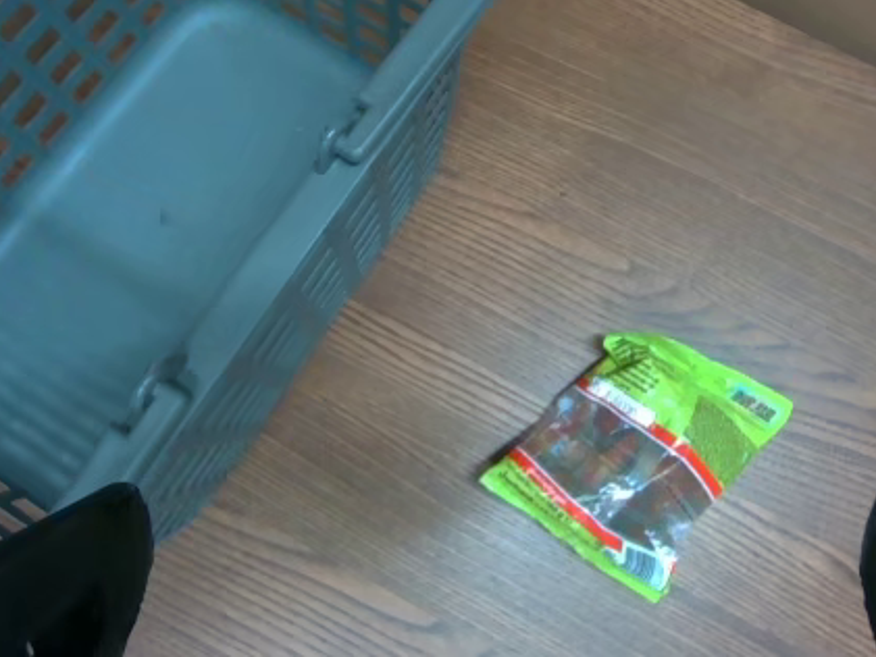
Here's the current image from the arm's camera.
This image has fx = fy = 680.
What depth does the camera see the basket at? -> Approx. 50.8 centimeters.
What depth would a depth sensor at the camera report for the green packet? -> Approx. 44.3 centimeters.
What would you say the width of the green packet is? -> Approx. 12.1 centimeters.
